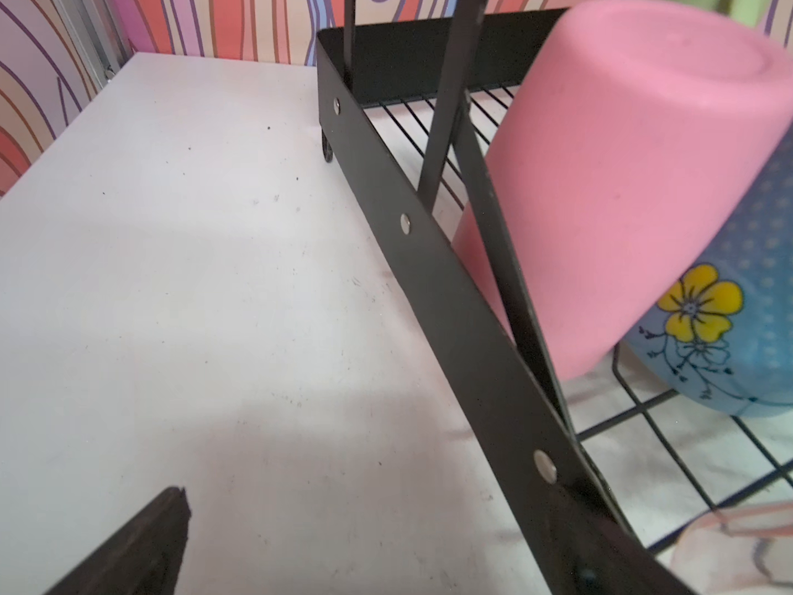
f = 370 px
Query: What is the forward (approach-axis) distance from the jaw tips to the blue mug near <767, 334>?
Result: 4.2 centimetres
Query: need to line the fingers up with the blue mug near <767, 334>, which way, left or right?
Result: right
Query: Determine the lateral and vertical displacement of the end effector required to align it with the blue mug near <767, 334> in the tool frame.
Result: right by 13.4 centimetres / up by 2.3 centimetres
